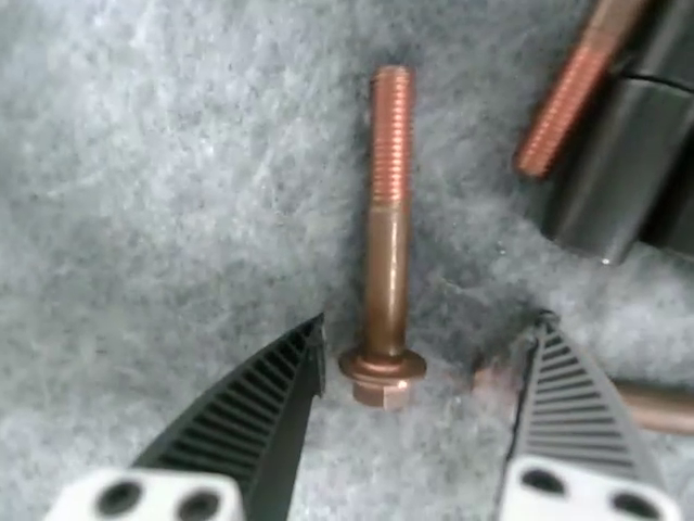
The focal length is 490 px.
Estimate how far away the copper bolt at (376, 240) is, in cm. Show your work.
True size ~ 6.0 cm
Edges: (371, 129), (384, 408)
Size in pixels = sqrt((384 - 371)**2 + (408 - 129)**2) = 279 px
Distance = focal length * true size / size in pixels = 490 * 6.0 / 279 = 10.5 cm
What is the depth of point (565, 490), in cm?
7.1
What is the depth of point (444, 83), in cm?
10.3
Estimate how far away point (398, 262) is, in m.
0.107
